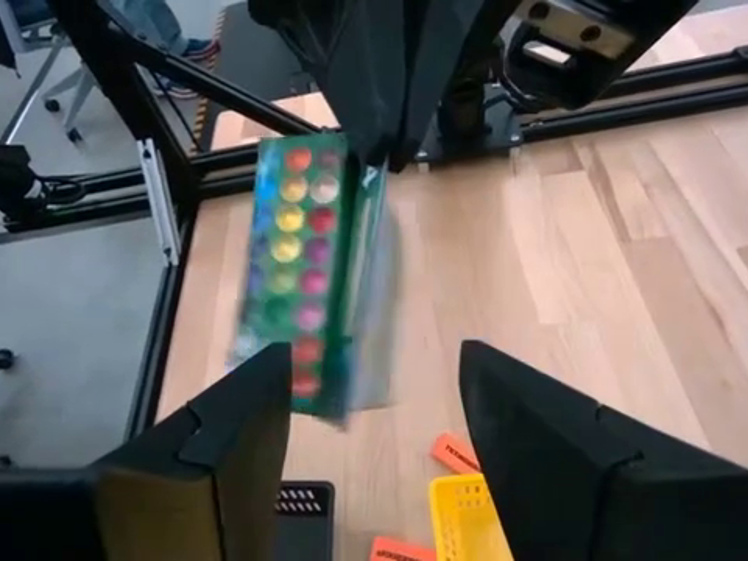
Input: In this wrist-cam shot, is the yellow tray located at column 469, row 538 right of the fingers?
Output: Yes
Input: How far up or down in the gripper frame must the TCP shift to be aligned with the yellow tray located at column 469, row 538 (meters)?
Output: down by 0.261
Input: How much does the wrist need to advance for the fingertips to be even with the yellow tray located at column 469, row 538 (meters)? Leave out the unit.
Output: 0.191
